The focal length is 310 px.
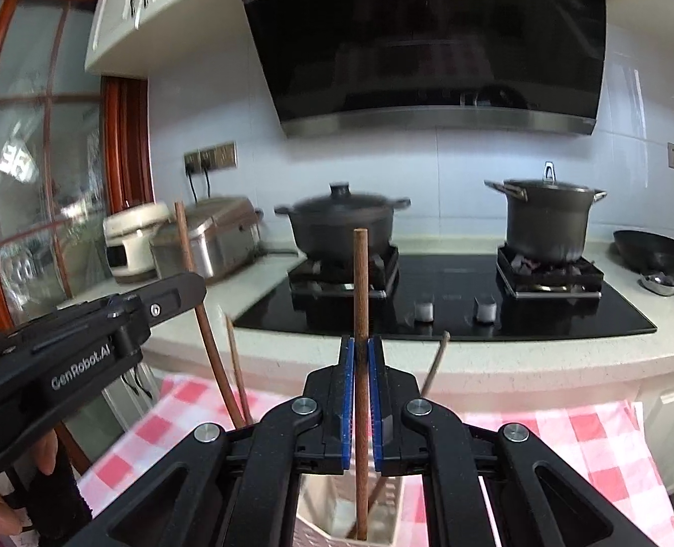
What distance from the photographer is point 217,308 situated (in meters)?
0.651

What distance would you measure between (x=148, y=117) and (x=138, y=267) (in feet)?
2.421

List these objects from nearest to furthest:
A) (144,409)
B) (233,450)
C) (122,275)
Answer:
(233,450)
(144,409)
(122,275)

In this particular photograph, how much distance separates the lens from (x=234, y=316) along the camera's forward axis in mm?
605

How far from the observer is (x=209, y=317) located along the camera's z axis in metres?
0.608

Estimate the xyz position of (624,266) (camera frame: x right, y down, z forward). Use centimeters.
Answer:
(81.1, -1.8, 59.6)

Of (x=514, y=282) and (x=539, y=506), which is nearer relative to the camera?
(x=539, y=506)

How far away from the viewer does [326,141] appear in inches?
35.80

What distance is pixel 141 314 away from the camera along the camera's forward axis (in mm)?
111

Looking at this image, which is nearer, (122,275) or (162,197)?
(122,275)

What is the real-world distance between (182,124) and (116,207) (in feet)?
1.522

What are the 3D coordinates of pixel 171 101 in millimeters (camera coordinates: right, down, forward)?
(-703, -707, 1013)

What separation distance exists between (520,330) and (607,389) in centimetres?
18.9

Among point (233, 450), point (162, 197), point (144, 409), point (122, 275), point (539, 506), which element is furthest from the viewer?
point (162, 197)

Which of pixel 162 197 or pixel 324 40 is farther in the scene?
pixel 162 197

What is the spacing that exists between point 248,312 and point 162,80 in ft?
3.763

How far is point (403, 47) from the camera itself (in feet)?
1.913

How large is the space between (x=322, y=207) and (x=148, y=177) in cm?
101.0

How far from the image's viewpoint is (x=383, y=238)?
64.6cm

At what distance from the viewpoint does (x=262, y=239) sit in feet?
3.574

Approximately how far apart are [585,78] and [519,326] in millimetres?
670

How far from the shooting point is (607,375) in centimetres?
30.2

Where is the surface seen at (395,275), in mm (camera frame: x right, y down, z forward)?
(136, 4, 713)
